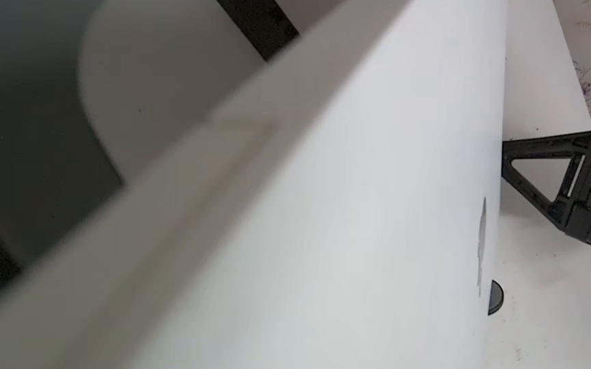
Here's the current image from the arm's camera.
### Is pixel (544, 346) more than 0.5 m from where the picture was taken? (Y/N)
N

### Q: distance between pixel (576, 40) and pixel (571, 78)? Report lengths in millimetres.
approx. 176 mm

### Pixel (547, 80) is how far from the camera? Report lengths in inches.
approx. 20.7 in

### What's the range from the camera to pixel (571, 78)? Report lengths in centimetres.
approx. 59.5 cm

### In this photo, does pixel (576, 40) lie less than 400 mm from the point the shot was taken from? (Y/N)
N

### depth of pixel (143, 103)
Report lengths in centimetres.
approx. 20.3 cm

